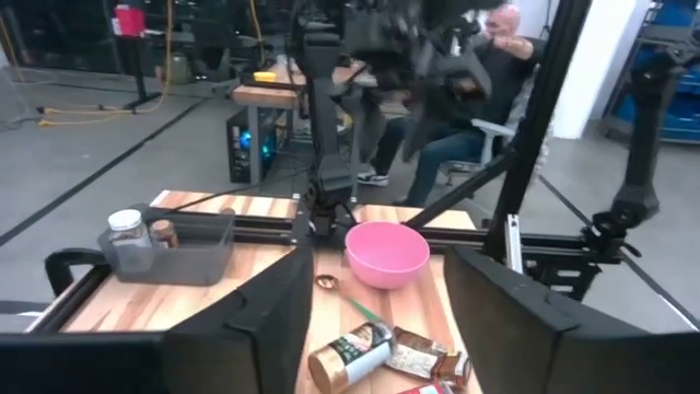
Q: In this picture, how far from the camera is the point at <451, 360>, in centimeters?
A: It's roughly 48.3 centimeters from the lens.
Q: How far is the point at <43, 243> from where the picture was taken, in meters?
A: Roughly 2.002 meters.
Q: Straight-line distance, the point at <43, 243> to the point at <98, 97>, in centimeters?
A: About 325.1 centimeters, straight-line.
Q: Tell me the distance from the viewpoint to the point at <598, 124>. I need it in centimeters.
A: It's about 486.2 centimeters away.
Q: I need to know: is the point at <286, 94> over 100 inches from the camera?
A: no
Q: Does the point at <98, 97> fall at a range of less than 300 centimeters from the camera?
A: no
